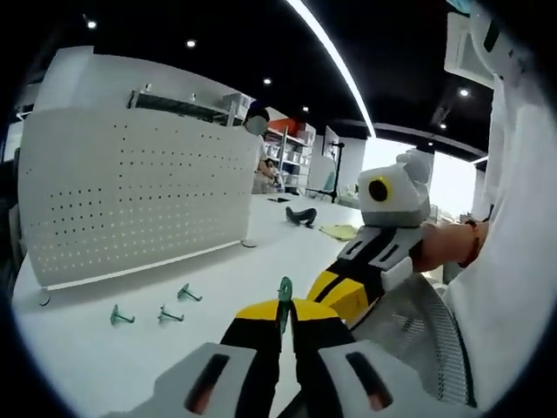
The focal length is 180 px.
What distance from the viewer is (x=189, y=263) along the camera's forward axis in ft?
1.446

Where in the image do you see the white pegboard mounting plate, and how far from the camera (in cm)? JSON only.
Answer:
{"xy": [130, 196], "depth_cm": 29.9}

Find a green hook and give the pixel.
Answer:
[285, 292]

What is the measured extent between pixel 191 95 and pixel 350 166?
15.247ft

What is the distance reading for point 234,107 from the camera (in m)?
2.465

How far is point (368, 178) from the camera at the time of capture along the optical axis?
17.4 cm

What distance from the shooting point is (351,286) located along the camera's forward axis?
0.127 metres

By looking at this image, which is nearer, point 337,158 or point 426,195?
point 426,195

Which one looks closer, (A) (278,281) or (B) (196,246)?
(A) (278,281)

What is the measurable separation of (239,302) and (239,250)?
25.5cm

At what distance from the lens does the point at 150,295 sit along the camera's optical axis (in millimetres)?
279

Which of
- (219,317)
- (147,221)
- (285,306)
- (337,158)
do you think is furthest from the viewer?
(337,158)

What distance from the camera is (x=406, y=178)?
0.465 feet

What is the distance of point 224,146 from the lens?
0.484 m

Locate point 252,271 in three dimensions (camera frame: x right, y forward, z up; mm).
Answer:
(-80, 472, -155)

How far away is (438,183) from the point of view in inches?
145.27

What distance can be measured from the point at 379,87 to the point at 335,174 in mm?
2297

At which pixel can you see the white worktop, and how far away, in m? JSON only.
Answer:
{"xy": [261, 252], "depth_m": 0.592}

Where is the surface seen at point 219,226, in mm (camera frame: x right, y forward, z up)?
(-196, 550, -42)

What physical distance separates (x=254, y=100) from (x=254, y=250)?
3.763 meters
